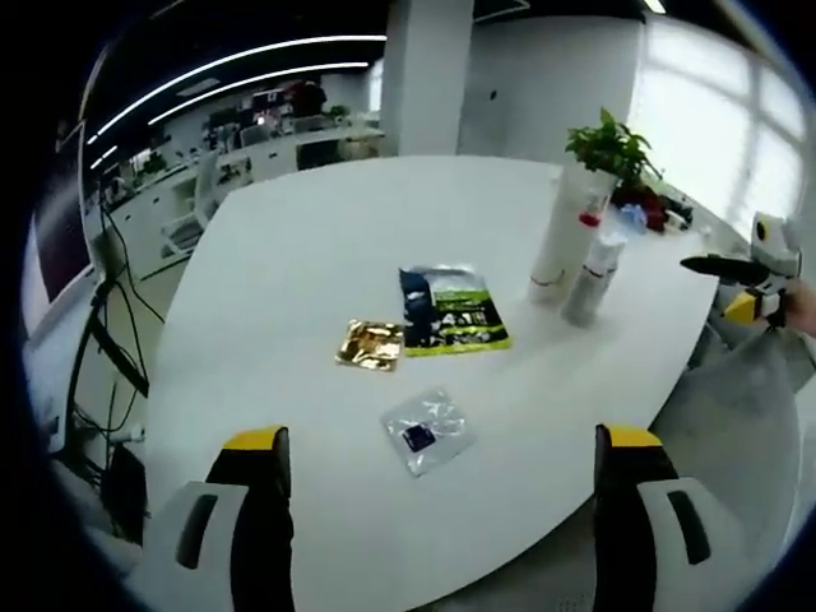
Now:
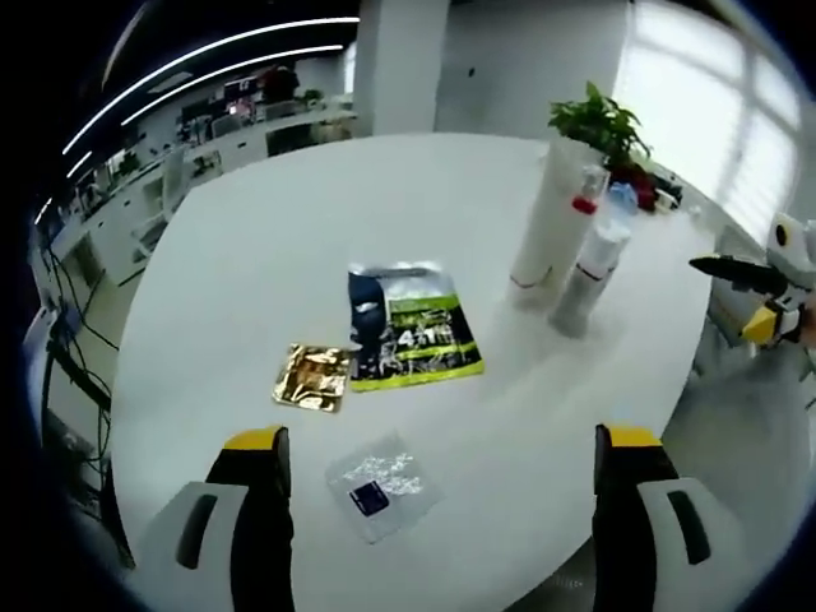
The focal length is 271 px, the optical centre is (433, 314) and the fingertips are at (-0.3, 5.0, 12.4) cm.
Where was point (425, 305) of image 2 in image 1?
[463, 296]
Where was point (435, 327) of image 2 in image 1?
[471, 312]
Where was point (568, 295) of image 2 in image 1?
[576, 291]
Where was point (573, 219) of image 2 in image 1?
[580, 231]
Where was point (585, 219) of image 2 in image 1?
[591, 231]
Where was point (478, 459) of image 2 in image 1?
[507, 411]
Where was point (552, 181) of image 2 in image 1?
[563, 200]
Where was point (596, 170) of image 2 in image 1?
[600, 191]
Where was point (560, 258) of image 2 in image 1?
[571, 262]
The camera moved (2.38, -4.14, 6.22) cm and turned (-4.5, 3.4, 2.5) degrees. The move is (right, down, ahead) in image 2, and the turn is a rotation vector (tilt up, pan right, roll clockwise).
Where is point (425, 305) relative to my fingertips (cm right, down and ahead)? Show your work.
Match in image 1: (463, 296)
Lens distortion: small
Without the rotation = (463, 296) rotated by (4.5, -3.4, -2.5) degrees = (446, 274)
Disparity in y = 274 - 305 = -31 px
Pixels from centre = 274 - 314 = -40 px
Depth = (focal length * move down - pixels from centre * move ahead) / disparity = (271 * (-4.14) - (-40) * 6.22) / (-31) = (-1121.94 - (-248.8)) / (-31) = -873.14 / (-31) = 28.2 cm
Right of the camera = (x - centre x) * depth / focal length = (425 - 433) * 28.2 / 271 = -0.8 cm
Down from the camera = (y - centre y) * depth / focal length = (305 - 314) * 28.2 / 271 = -0.9 cm
From the fingertips = (right, down, depth) - fingertips = (-0.8, -0.9, 28.2) - (-0.3, 5.0, 12.4) = (-0.5, -5.9, 15.8) cm
Is that point where the fingertips would close? no
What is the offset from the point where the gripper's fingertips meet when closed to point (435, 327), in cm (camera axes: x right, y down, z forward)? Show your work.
Match in image 1: (471, 312)
Lens distortion: small
Without the rotation = (471, 312) rotated by (4.5, -3.4, -2.5) degrees = (454, 289)
Disparity in y = 289 - 327 = -38 px
Pixels from centre = 289 - 314 = -25 px
Depth = (focal length * move down - pixels from centre * move ahead) / disparity = (271 * (-4.14) - (-25) * 6.22) / (-38) = (-1121.94 - (-155.5)) / (-38) = -966.44 / (-38) = 25.4 cm
Right of the camera = (x - centre x) * depth / focal length = (435 - 433) * 25.4 / 271 = 0.2 cm
Down from the camera = (y - centre y) * depth / focal length = (327 - 314) * 25.4 / 271 = 1.2 cm
From the fingertips = (right, down, depth) - fingertips = (0.2, 1.2, 25.4) - (-0.3, 5.0, 12.4) = (0.5, -3.8, 13.0) cm
Is that point where the fingertips would close? no
